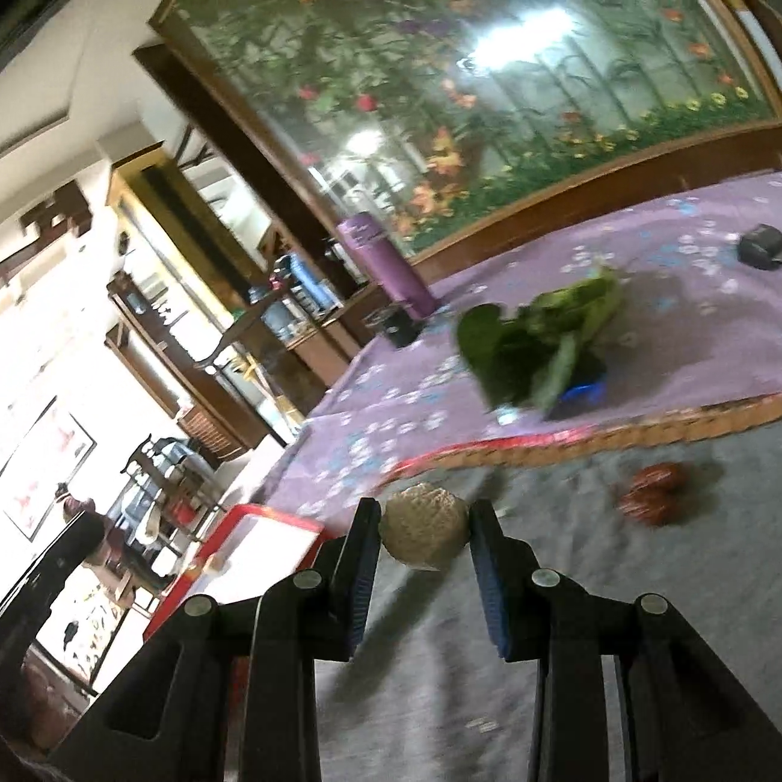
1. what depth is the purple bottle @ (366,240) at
57.1 cm
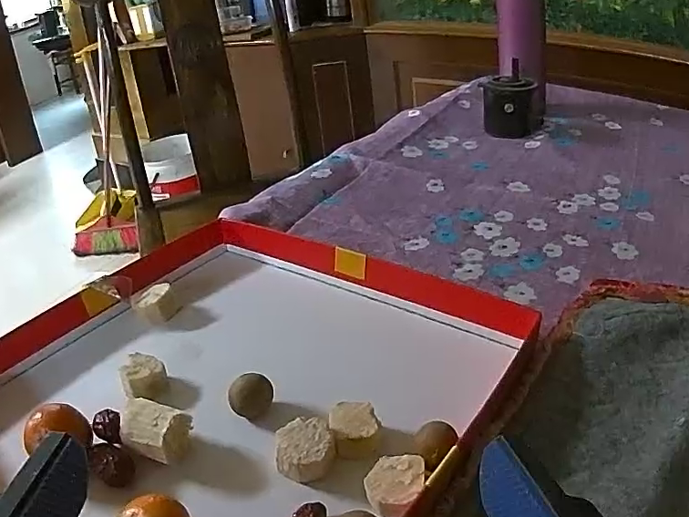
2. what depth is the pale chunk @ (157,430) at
24.5 cm
